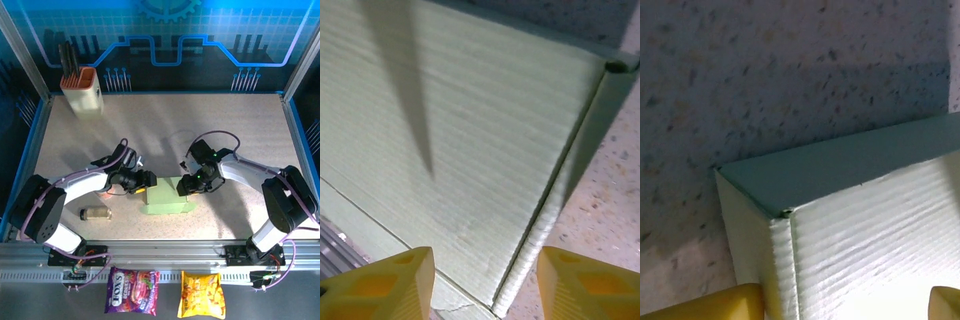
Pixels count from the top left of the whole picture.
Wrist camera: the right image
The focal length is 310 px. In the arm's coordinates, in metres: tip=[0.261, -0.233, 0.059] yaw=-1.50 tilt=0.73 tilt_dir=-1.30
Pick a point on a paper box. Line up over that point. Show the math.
Paper box: pixel (889, 237)
Spot straight below the gripper: (840, 298)
Error right in the image ≈ 0.020 m
Error up in the image ≈ 0.015 m
Image right, in the arm's axes = (cos(yaw), sin(yaw)) = (cos(-1.50), sin(-1.50)) = (0.071, -0.997)
Image up, in the arm's axes = (-sin(yaw), cos(yaw)) = (0.997, 0.071)
Move = error right × image right + error up × image up = 0.020 × (0.071, -0.997) + 0.015 × (0.997, 0.071) = (0.016, -0.019) m
Target = tip + move = (0.261, -0.233) + (0.016, -0.019) = (0.277, -0.252) m
Distance to move = √(0.016² + (-0.019)²) = 0.025 m
Lined up already (within 0.02 m)? 0.025 ≥ 0.02, so no
